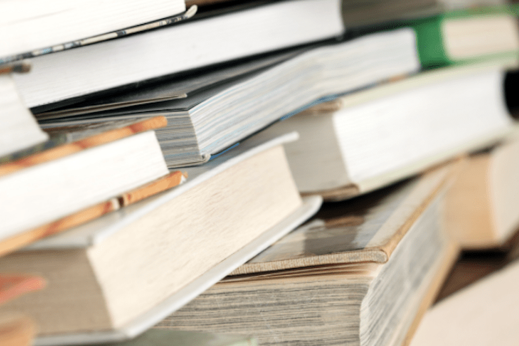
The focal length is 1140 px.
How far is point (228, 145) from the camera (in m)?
0.533
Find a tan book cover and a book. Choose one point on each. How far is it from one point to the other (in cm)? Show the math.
Tan book cover: at (334, 292), depth ≈ 50.8 cm
Book: at (262, 96), depth ≈ 55.7 cm
Offset in the image plane ≈ 9.8 cm
Depth offset = 55.7 - 50.8 = 4.9 cm
Total distance = sqrt(offset in the image plane^2 + depth offset^2) = sqrt(9.8^2 + 4.9^2) = 11.0 cm
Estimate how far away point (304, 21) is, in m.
0.624
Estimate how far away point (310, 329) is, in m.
0.517
